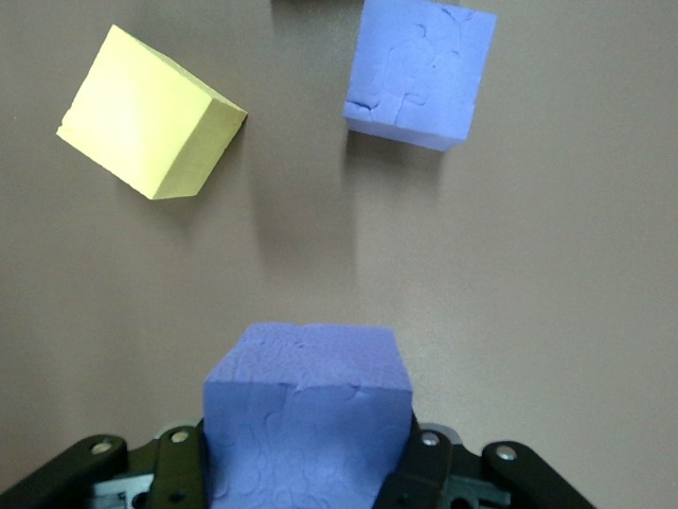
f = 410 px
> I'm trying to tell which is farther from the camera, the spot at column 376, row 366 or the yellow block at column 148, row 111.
yellow block at column 148, row 111
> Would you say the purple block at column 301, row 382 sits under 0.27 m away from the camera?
Yes
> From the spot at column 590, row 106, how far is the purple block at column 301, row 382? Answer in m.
0.247
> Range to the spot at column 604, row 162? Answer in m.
0.254
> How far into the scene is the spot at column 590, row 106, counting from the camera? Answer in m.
0.249
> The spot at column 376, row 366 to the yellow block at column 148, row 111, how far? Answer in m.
0.171
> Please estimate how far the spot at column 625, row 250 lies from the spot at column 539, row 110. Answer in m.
0.106
